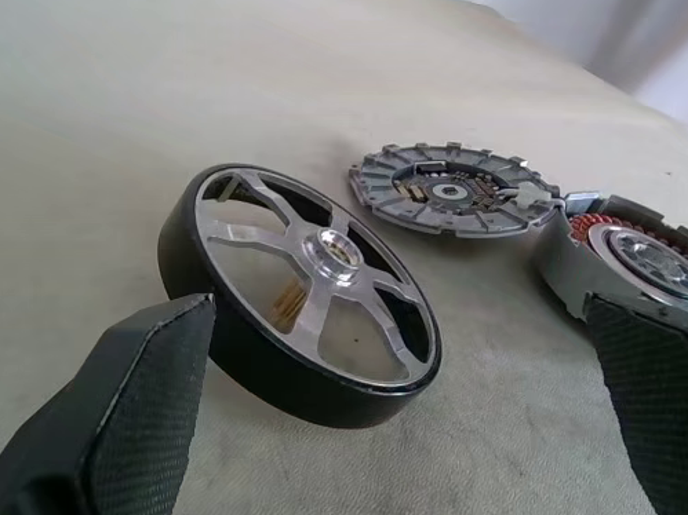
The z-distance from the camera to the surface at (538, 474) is 6 inches.
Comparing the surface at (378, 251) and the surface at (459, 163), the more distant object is the surface at (459, 163).
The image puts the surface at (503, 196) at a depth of 9 inches.
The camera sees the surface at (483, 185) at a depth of 10 inches.
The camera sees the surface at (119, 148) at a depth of 8 inches.
